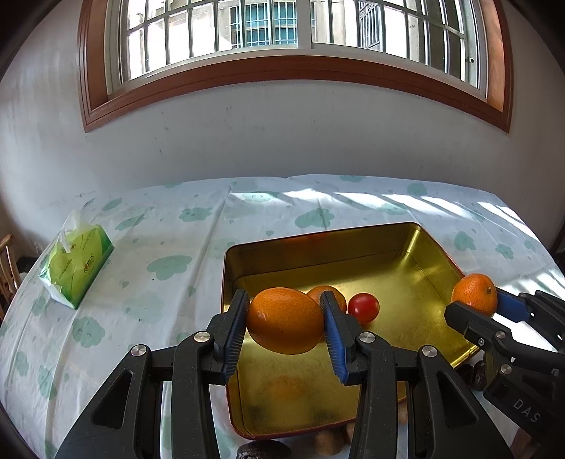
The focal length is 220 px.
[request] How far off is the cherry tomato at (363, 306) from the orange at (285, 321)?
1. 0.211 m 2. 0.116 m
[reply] 2
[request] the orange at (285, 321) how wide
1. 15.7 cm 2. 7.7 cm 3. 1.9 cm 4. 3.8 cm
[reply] 4
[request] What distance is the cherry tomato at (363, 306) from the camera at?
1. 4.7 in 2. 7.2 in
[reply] 2
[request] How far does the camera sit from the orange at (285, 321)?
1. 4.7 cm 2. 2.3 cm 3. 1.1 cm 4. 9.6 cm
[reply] 4
